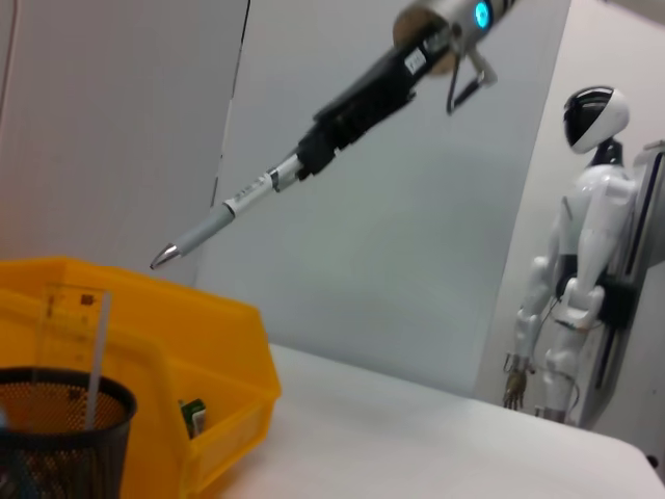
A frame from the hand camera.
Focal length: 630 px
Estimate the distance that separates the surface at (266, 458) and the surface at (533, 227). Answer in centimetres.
~214.1 centimetres
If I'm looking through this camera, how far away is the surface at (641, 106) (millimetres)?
Estimated at 2350 millimetres.
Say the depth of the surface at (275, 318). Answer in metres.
It's about 0.875 metres away.
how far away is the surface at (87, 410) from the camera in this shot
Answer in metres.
Somewhere near 0.327 metres.
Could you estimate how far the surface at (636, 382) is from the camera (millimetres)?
1961 millimetres.
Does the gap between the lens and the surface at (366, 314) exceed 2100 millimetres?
no
